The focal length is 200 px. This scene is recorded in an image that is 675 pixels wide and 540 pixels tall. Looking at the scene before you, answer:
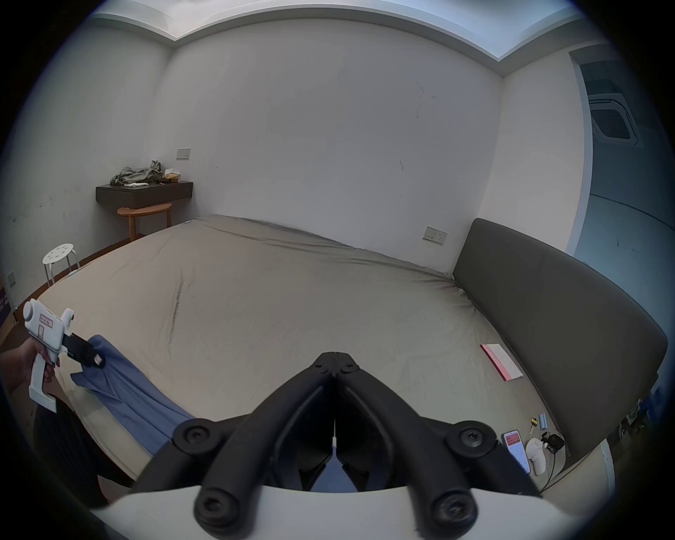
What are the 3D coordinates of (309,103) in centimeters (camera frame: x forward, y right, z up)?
(104.9, -19.5, 114.4)

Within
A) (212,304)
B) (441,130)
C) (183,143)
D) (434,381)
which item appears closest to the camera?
(434,381)

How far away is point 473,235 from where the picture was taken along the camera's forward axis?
46.91 inches

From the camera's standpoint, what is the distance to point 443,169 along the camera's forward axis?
1.16 m

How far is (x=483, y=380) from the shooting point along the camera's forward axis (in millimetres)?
490

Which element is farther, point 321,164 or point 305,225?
point 305,225

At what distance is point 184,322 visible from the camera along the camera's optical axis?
1.440ft

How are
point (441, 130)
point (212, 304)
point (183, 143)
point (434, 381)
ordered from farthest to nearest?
point (183, 143), point (441, 130), point (212, 304), point (434, 381)

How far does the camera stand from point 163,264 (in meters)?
0.63

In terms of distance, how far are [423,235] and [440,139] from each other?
0.71 metres

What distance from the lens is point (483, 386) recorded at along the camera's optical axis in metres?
0.47

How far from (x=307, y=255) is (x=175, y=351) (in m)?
0.81

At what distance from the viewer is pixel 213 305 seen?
1.779 ft

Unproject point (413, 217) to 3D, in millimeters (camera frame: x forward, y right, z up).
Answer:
(1309, 532, 374)

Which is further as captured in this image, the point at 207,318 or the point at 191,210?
the point at 191,210

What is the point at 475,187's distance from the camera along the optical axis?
45.93 inches

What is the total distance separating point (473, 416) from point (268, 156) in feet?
5.62

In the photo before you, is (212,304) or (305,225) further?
(305,225)

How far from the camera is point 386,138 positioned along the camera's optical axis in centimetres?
111.7

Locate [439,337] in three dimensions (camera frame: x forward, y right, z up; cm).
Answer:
(67.7, 39.1, -25.9)

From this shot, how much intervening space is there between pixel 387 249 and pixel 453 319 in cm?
73.4

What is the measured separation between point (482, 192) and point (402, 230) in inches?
28.31

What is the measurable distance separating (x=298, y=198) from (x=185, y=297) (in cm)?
102.4
